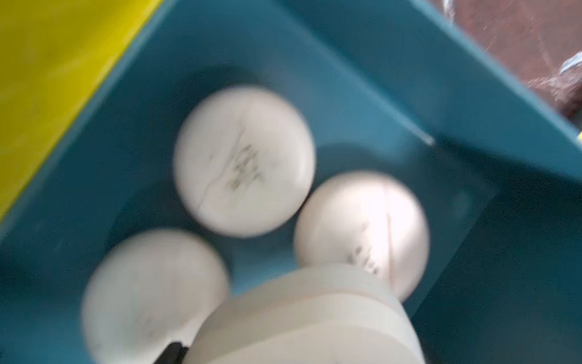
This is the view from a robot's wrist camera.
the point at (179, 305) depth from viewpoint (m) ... 0.117
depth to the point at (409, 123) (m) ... 0.145
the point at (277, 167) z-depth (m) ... 0.118
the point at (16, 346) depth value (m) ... 0.133
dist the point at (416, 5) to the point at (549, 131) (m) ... 0.046
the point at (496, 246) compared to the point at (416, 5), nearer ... point at (416, 5)
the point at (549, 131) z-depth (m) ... 0.088
